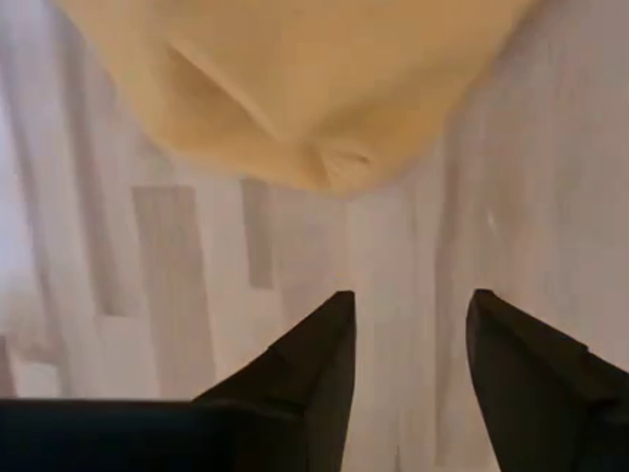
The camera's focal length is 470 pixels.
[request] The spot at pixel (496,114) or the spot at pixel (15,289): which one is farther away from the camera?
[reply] spot at pixel (15,289)
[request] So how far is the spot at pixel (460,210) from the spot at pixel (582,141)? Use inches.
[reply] 2.4
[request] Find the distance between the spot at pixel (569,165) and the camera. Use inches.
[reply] 7.9
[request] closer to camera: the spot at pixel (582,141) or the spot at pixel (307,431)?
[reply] spot at pixel (307,431)
